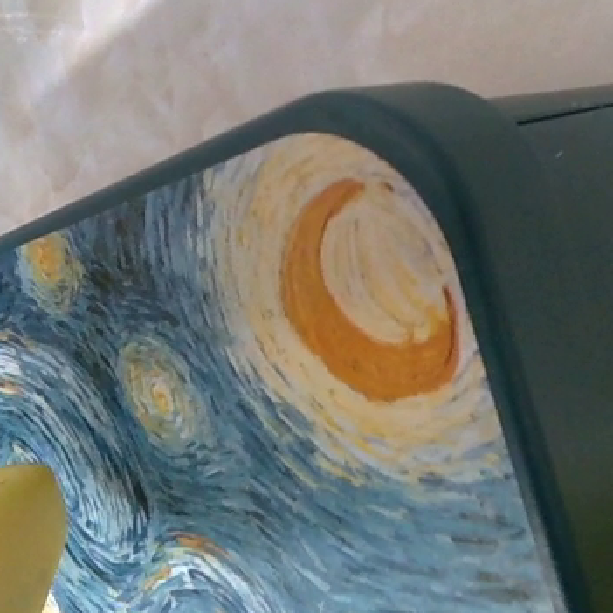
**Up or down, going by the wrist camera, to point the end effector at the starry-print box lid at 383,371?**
Up

